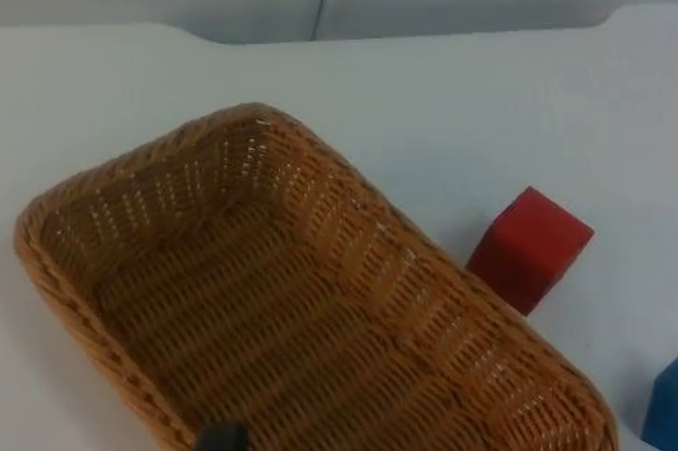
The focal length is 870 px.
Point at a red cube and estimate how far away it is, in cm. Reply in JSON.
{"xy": [531, 245], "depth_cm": 52.6}
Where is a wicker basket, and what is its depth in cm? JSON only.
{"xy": [228, 270], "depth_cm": 52.7}
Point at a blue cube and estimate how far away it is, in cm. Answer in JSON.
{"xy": [673, 419], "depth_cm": 48.6}
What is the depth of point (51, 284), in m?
0.437
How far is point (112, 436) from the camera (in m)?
0.461
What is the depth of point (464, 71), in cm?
69.9
